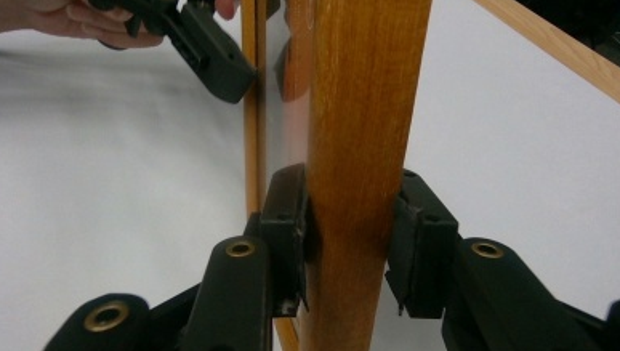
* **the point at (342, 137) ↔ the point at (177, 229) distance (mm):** 178
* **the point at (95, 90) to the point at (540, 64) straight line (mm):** 416
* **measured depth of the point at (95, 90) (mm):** 295
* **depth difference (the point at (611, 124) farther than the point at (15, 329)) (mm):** 115
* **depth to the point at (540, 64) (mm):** 345
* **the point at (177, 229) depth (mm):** 219
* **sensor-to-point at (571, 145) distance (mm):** 278
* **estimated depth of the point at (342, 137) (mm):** 72
